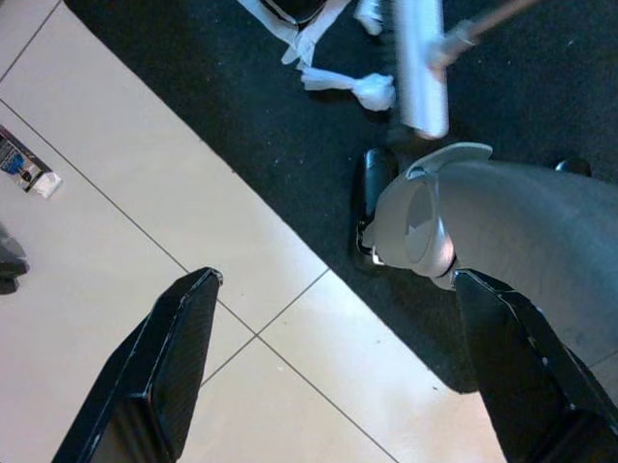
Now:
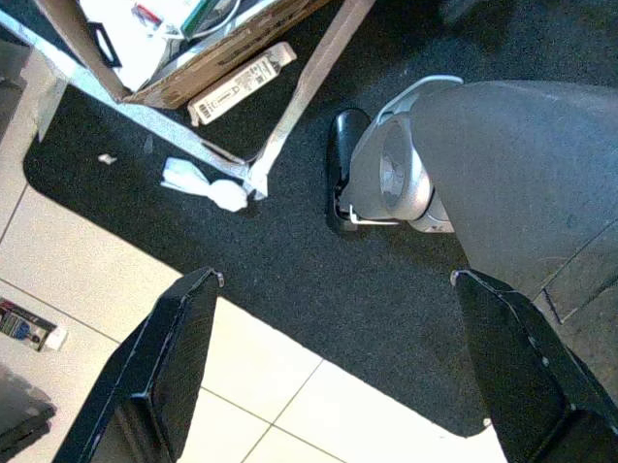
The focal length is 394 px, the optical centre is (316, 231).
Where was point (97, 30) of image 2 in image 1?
out of view
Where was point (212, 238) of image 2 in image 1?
[242, 103]
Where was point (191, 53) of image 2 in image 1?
out of view
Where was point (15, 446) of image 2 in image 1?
out of view
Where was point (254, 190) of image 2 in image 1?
[298, 59]
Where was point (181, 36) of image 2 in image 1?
out of view
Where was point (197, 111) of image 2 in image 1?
out of view
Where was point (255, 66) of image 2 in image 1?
out of view
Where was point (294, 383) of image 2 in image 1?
[290, 291]
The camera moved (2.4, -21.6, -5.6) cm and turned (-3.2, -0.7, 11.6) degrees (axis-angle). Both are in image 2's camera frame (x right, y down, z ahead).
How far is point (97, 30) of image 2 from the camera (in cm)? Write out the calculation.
In image 1: out of view, so can't triangulate
Depth by eye ≈ 42.7 cm
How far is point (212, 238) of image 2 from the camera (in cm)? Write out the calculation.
In image 1: (242, 103)
Lens distortion: small
With the camera's turn undone = (242, 103) rotated by (3.2, 0.7, -11.6) degrees = (219, 96)
Parallax in y = 96 - 238 = -142 px
Pixels from centre = 96 - 231 = -135 px
Depth = (focal length · move down - pixels from centre · move ahead) / parallax = (394 · (-21.6) - (-135) · (-5.6)) / (-142) = (-8510.4 - 756) / (-142) = -9266.4 / (-142) = 65.3 cm
